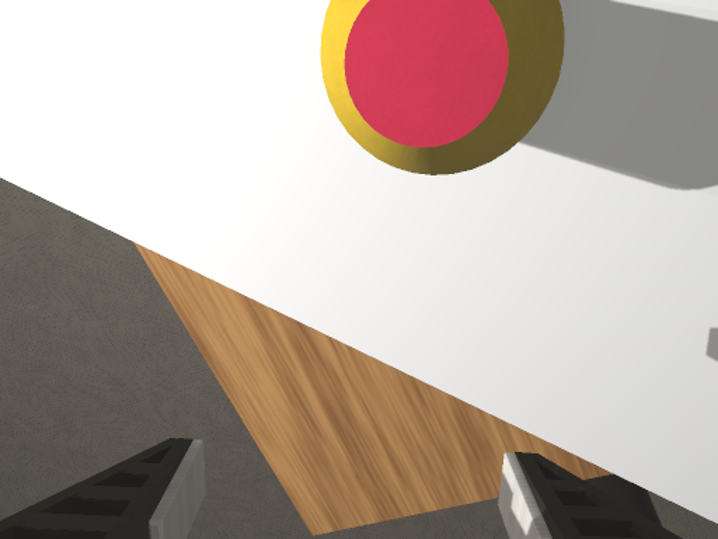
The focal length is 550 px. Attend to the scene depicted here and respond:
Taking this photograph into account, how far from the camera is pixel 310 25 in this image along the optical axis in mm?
281

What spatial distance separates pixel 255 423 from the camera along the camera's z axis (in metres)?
0.39

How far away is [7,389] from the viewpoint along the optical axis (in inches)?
63.62

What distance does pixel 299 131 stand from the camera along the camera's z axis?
303 mm

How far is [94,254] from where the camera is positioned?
137.9cm

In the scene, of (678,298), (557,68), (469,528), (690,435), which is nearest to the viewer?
(557,68)

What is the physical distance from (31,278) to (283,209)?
1.39 m

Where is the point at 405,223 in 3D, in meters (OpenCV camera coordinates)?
(0.027, -0.026, 0.313)

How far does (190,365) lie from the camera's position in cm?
146.2

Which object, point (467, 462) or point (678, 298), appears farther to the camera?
point (467, 462)

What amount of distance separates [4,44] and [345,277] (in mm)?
237

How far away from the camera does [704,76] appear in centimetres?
25.9

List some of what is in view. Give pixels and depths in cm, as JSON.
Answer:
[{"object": "bottle", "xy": [441, 76], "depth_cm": 10.1}]

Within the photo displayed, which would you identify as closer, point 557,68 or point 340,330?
point 557,68

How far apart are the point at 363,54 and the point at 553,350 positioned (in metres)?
0.27

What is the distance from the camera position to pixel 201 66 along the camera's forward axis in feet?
0.98

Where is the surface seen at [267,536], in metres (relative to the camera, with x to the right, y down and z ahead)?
(-0.280, 0.815, 1.665)

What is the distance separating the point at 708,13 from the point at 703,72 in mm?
25
